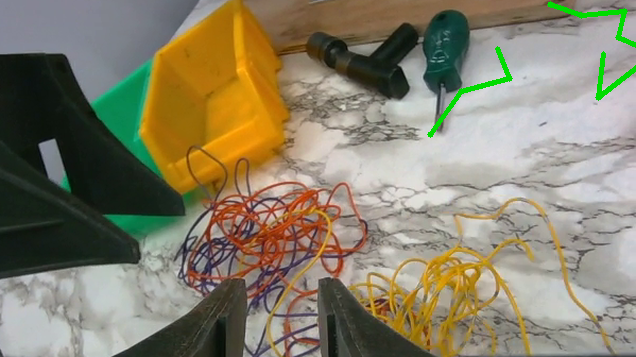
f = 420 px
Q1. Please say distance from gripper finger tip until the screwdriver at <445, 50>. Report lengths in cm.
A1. 24.0 cm

